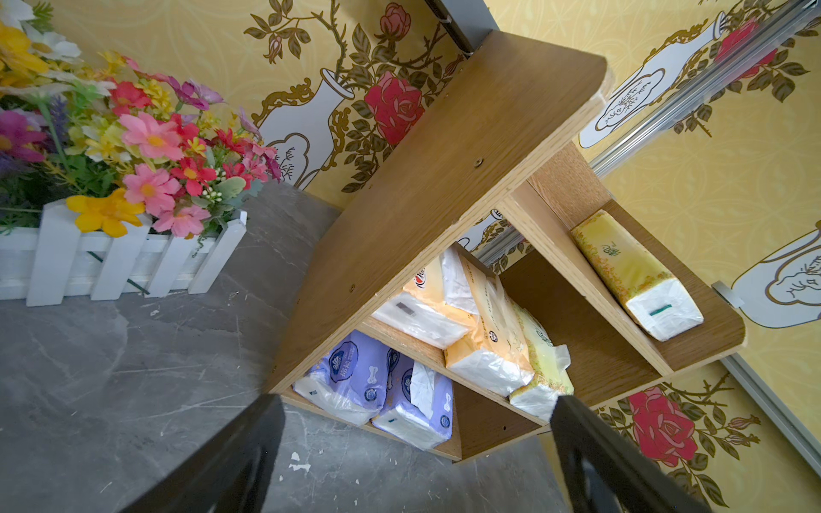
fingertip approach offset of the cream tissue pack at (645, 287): 17.0 centimeters
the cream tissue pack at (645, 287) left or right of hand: right
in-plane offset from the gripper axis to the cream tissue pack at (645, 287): 22.7 centimeters right, 6.9 centimeters down
